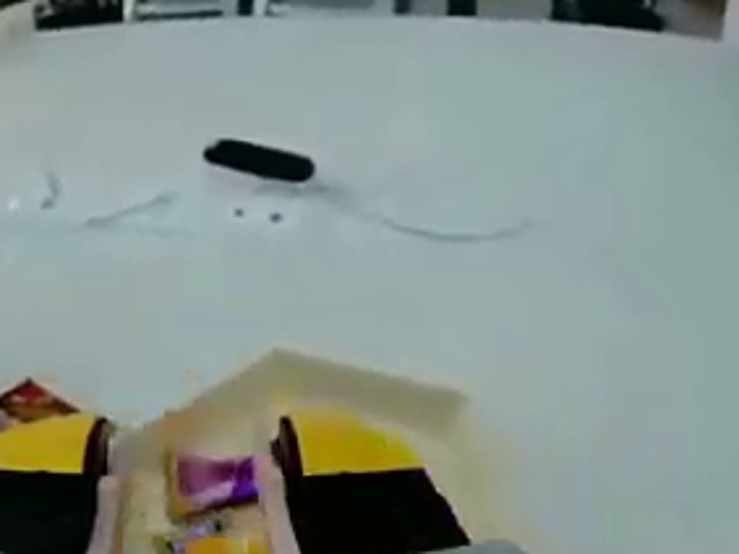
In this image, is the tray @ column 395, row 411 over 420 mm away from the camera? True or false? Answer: False.
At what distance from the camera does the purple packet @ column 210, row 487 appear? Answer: 267 mm.
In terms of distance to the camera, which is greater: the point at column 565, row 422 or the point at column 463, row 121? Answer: The point at column 463, row 121.
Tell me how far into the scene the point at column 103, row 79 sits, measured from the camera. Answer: 705 mm.
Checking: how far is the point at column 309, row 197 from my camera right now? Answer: 496 mm.
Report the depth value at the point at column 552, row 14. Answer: 2447 mm.
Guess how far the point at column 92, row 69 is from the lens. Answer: 742 mm.
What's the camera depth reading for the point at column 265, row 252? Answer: 438 mm.
